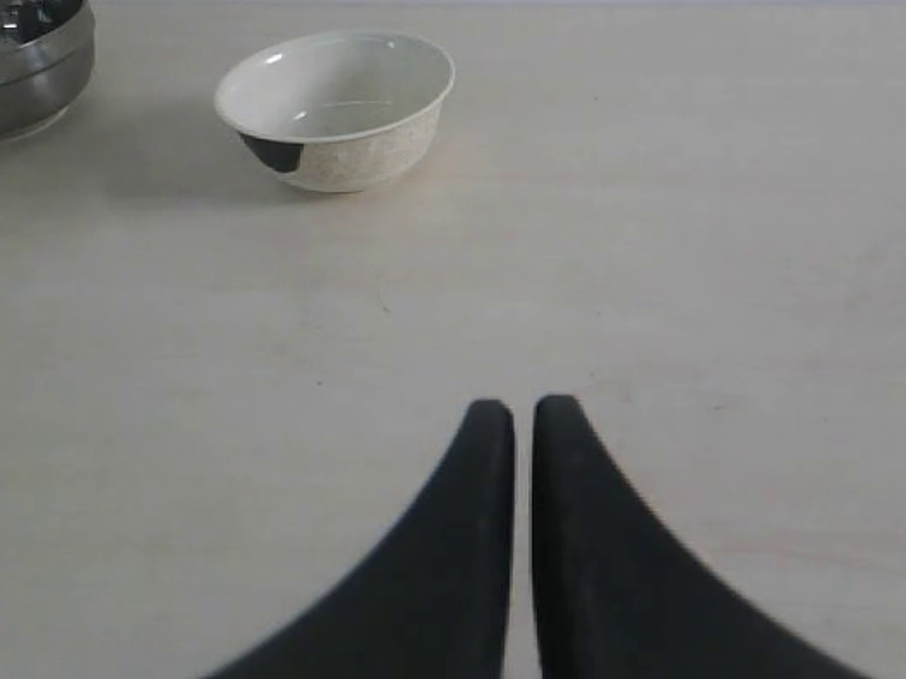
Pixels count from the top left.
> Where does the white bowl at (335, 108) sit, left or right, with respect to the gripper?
Left
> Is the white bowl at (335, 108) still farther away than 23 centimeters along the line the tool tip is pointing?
Yes
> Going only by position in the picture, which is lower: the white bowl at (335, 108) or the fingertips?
The fingertips
